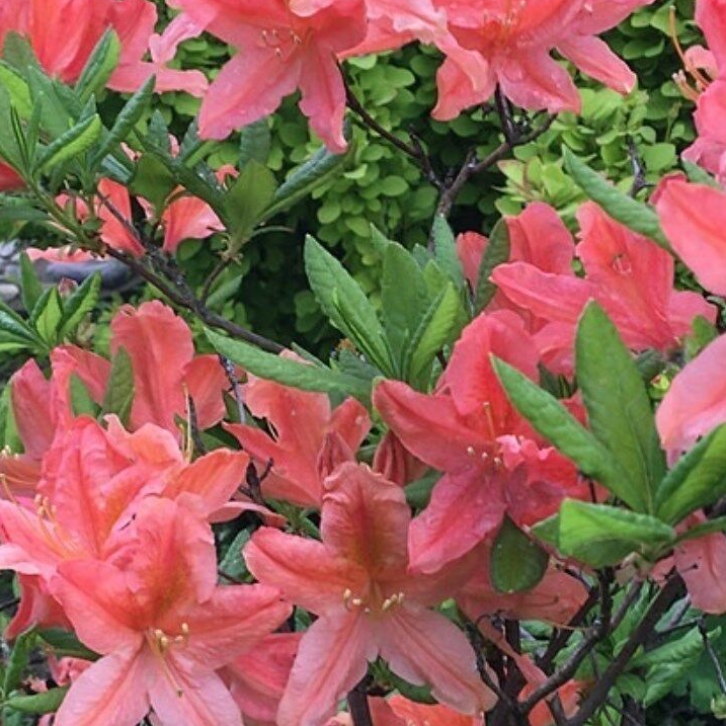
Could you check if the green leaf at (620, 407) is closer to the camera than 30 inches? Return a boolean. True
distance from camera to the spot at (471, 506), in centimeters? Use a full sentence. Along the camera's viewing axis, the spot at (471, 506) is 57.8 centimeters out.
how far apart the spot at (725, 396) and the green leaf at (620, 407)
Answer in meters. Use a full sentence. Measured point to point, the spot at (725, 396) and the green leaf at (620, 407) are 0.030 meters apart.
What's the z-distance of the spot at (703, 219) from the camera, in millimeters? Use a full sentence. Measured from the camera, the spot at (703, 219) is 488 millimeters away.
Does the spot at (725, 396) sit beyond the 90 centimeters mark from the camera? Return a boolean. False
